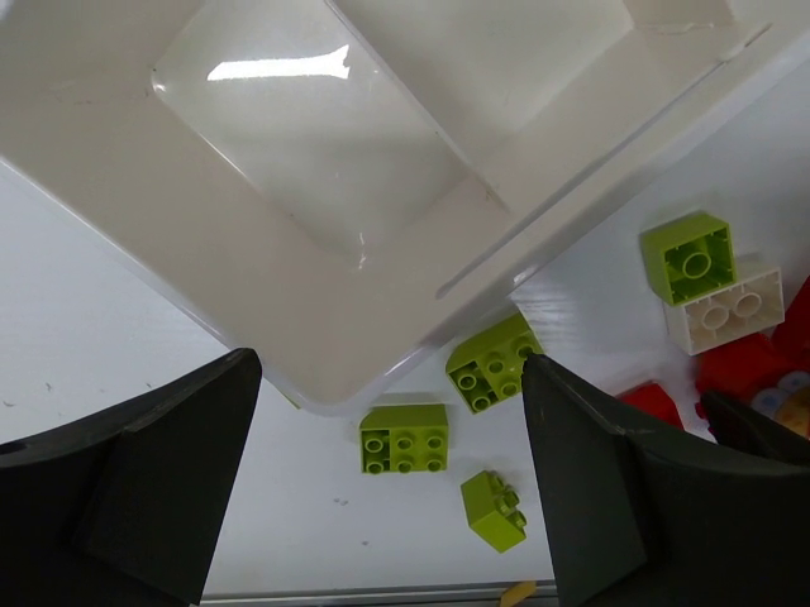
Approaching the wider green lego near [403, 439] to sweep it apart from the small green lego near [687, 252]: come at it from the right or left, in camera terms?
right
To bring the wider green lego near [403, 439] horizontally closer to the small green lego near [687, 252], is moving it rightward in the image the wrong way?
no
